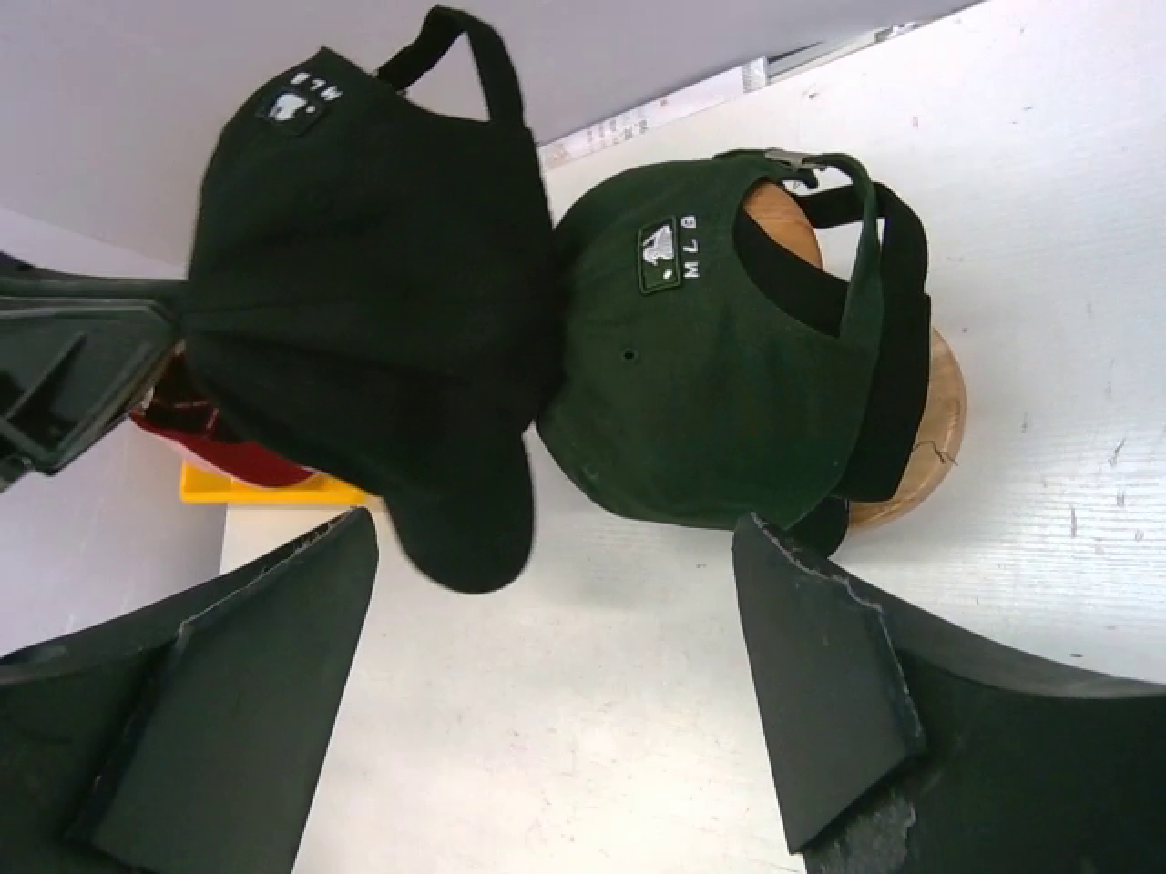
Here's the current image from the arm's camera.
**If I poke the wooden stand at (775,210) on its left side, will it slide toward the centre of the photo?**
no

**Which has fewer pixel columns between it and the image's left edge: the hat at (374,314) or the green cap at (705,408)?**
the hat

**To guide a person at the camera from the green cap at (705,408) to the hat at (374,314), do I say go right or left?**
left

